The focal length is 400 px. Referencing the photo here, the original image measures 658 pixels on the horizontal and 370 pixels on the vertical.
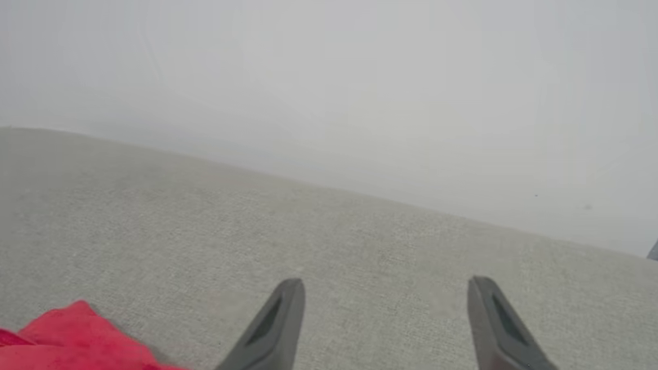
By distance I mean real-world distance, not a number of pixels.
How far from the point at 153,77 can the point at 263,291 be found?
46.1cm

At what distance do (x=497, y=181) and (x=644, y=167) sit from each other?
180 mm

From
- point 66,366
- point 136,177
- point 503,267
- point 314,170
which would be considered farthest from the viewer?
point 314,170

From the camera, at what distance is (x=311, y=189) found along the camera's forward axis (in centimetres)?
45.5

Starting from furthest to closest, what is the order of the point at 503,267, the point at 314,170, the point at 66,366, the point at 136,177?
the point at 314,170, the point at 136,177, the point at 503,267, the point at 66,366

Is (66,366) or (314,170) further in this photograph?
(314,170)

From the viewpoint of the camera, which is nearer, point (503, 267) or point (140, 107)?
point (503, 267)

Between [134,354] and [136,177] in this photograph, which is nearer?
[134,354]

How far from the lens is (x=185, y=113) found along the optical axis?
66.7 cm

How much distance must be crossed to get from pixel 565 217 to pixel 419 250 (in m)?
0.303

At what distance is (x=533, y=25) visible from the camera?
1.429ft

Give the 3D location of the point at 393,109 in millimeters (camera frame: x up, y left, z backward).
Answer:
(100, -88, -543)

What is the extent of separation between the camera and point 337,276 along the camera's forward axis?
13.10 inches

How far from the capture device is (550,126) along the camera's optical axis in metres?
0.481

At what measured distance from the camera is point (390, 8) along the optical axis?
481 millimetres

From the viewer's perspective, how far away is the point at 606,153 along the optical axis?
1.552ft

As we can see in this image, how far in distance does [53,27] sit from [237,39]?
1.031ft

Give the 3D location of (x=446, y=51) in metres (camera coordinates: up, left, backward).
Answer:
(0.159, -0.141, -0.483)

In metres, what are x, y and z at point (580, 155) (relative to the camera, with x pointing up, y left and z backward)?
(0.039, -0.322, -0.485)

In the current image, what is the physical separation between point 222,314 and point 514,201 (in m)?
0.426

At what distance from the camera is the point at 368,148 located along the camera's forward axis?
1.920 feet

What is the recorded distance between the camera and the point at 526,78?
0.465 m

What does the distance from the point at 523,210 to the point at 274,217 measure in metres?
0.360
